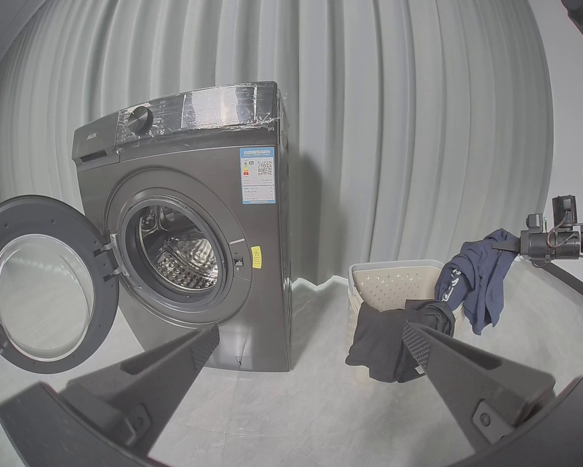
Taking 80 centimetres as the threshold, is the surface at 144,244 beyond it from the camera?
No
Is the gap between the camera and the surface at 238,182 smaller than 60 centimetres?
Yes
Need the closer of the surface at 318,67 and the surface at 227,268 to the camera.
The surface at 227,268
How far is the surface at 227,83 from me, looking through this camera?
Approx. 73.5 centimetres
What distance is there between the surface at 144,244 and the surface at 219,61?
Approx. 87.1 centimetres
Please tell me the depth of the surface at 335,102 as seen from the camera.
Approx. 77.9 centimetres
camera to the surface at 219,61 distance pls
Approx. 72.0 centimetres
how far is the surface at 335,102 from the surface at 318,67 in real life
Approx. 18.2 centimetres
